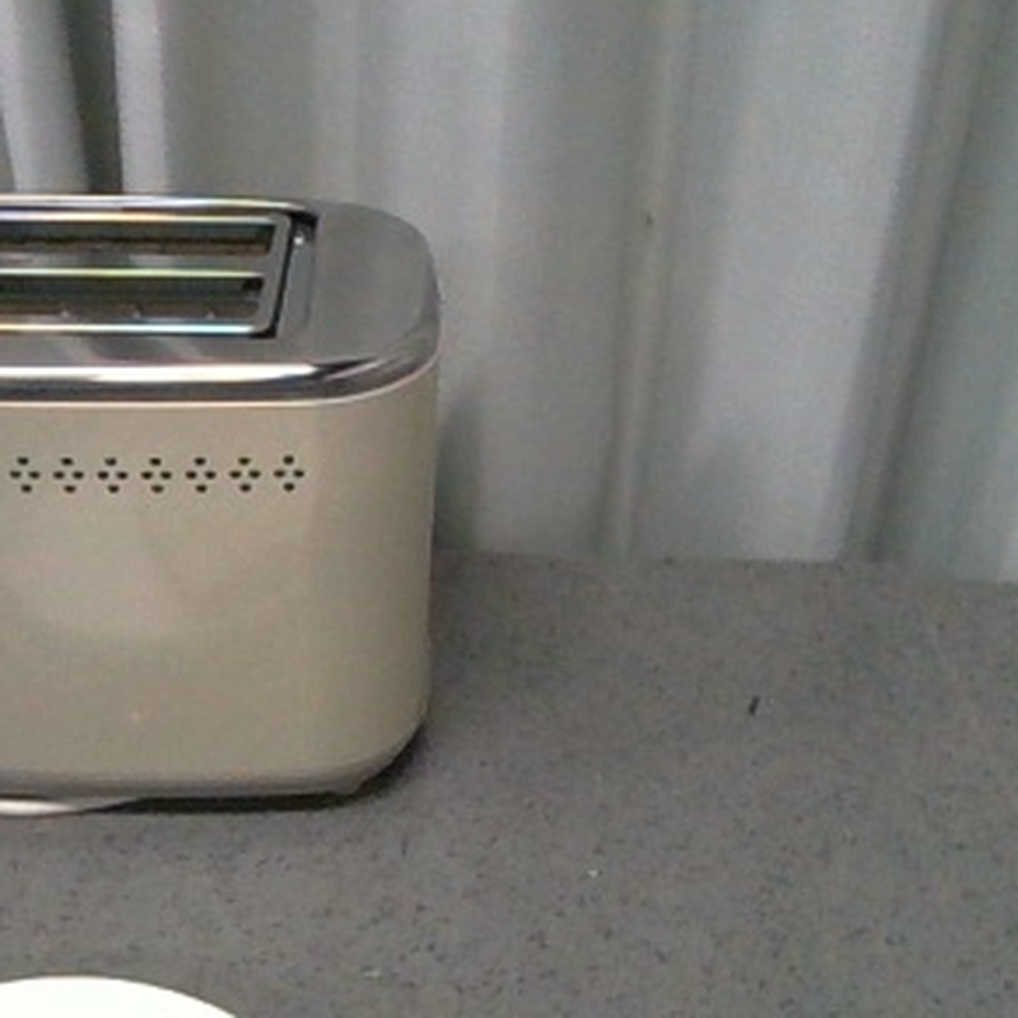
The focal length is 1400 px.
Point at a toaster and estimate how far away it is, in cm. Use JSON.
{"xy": [64, 470], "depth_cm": 42.2}
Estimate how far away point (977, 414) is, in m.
0.646
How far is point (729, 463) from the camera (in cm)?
65.6
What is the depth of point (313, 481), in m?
0.425
